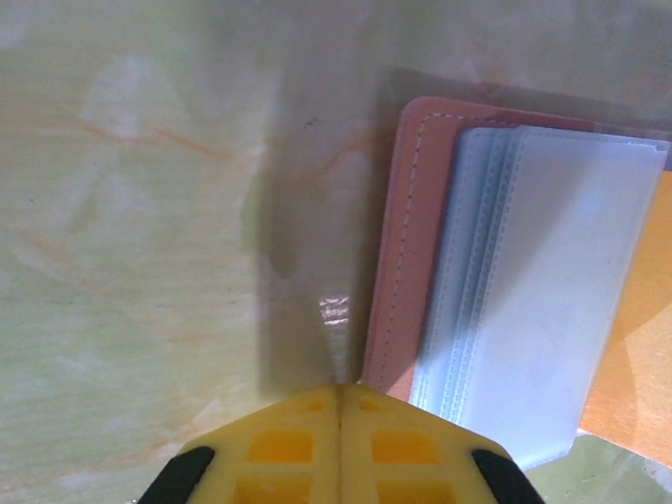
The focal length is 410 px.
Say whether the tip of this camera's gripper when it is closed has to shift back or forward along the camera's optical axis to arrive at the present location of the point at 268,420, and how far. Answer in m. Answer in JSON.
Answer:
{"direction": "back", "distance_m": 0.022}

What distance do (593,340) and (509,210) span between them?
0.191ft

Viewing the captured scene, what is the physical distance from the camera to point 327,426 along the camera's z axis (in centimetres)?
7.1

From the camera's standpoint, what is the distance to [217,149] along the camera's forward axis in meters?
0.068

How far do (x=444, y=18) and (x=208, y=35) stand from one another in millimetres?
46

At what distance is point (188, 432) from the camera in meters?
0.082

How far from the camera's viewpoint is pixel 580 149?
89 millimetres

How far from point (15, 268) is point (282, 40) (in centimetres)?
5.4

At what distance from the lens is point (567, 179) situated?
0.297 feet

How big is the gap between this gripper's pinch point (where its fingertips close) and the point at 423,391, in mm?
20

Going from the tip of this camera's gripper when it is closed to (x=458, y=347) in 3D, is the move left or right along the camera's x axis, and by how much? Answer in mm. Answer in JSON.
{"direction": "right", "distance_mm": 27}

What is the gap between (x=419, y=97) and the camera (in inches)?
3.22

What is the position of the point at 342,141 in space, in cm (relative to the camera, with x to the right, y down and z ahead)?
(0.1, -2.1, 7.8)

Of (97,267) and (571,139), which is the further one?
(571,139)

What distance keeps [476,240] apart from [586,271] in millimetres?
40

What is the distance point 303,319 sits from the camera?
8.6 centimetres

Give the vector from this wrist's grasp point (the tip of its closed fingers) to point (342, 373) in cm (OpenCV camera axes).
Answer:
(0.0, -0.2, 0.0)

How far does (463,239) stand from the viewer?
8.5 centimetres

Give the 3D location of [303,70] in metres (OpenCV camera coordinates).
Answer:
(-0.005, -0.031, 0.070)

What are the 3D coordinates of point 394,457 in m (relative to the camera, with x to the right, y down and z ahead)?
(0.010, 0.036, 0.072)

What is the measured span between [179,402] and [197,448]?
0.67 inches

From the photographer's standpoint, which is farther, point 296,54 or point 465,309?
point 465,309

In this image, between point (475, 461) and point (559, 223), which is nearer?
point (475, 461)

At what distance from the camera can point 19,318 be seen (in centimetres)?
6.2
